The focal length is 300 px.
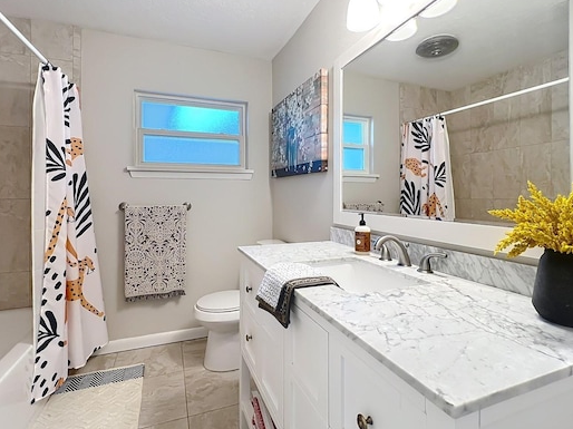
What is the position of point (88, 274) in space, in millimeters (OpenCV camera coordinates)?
(-1270, 379, 1909)

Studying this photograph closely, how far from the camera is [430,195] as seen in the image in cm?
111

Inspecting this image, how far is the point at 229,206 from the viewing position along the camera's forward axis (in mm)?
2465

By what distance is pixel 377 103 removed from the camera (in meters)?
1.34

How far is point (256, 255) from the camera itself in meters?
1.27

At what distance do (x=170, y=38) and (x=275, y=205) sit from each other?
4.97 feet

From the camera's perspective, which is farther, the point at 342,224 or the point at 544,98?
the point at 342,224

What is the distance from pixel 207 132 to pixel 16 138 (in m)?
1.25

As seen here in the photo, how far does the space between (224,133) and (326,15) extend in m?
1.20

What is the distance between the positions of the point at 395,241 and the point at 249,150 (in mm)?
1686

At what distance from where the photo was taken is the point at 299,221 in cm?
210

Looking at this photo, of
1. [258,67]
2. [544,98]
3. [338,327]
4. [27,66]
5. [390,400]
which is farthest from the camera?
[258,67]

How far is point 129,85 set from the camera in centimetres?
214

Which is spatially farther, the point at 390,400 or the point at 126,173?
the point at 126,173

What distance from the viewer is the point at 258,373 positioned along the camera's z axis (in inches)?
46.9

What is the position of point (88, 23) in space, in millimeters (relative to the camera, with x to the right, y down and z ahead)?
(-1359, -1312, 1943)

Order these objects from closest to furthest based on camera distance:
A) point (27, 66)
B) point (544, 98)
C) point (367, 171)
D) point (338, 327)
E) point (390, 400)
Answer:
point (390, 400) < point (338, 327) < point (544, 98) < point (367, 171) < point (27, 66)

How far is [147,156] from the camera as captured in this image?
7.46 feet

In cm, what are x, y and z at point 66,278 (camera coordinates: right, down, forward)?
(-130, 37, 176)

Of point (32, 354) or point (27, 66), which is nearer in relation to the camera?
point (32, 354)

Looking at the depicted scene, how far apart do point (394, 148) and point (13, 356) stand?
2019mm

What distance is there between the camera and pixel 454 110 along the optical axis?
1.00 m

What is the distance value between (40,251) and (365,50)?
76.3 inches
